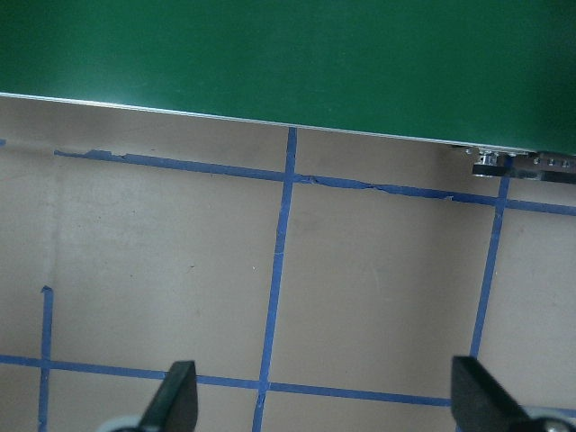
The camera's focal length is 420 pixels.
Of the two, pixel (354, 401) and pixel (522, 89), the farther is pixel (354, 401).
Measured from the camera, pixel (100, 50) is 365 millimeters away.
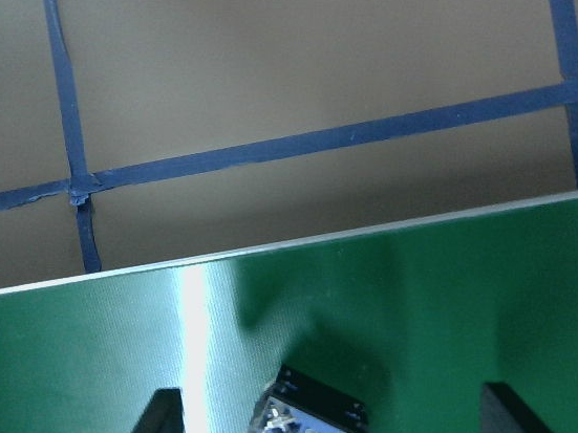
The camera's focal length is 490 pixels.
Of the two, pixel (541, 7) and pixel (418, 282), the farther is pixel (541, 7).
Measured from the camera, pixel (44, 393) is 187 millimeters away.
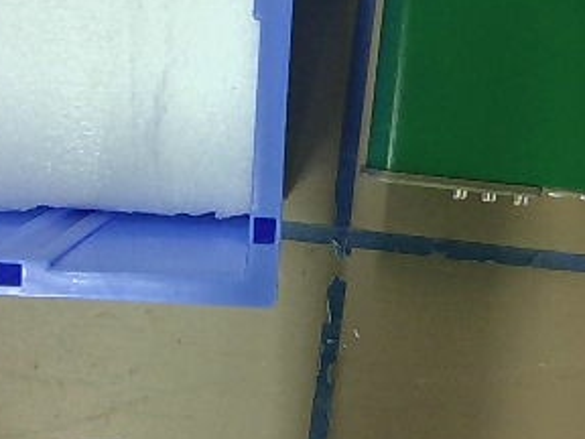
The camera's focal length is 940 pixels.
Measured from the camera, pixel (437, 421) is 514 millimeters away.
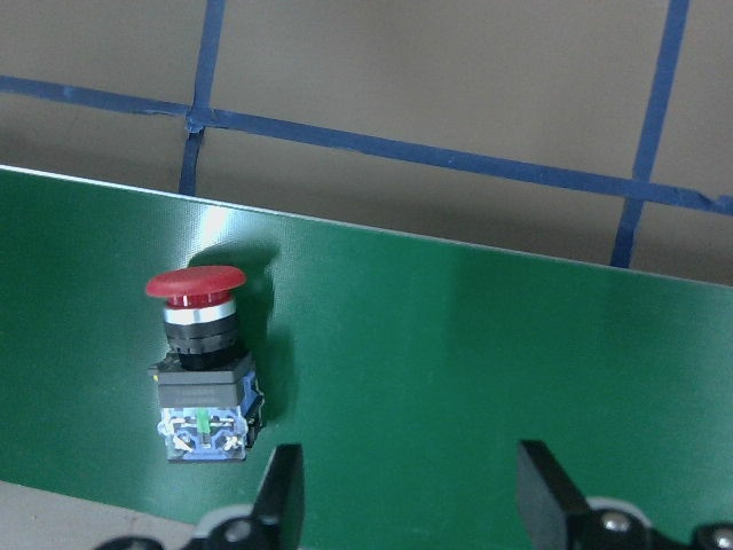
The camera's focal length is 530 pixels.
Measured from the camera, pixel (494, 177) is 289 millimeters away.
